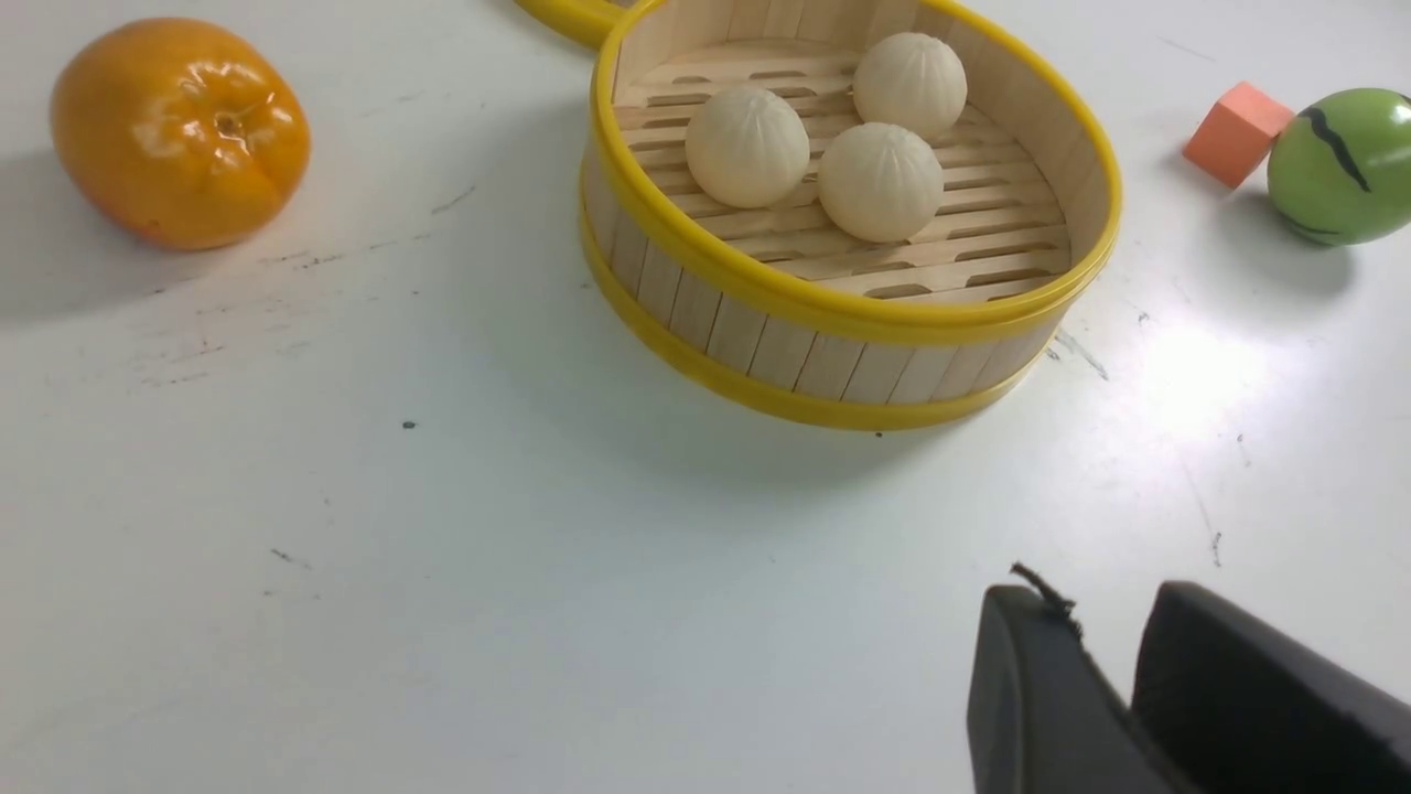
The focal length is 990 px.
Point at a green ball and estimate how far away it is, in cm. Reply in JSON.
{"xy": [1339, 161], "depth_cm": 47.6}
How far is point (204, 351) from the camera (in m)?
0.355
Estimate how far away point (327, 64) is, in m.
0.458
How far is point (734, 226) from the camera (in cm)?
39.8
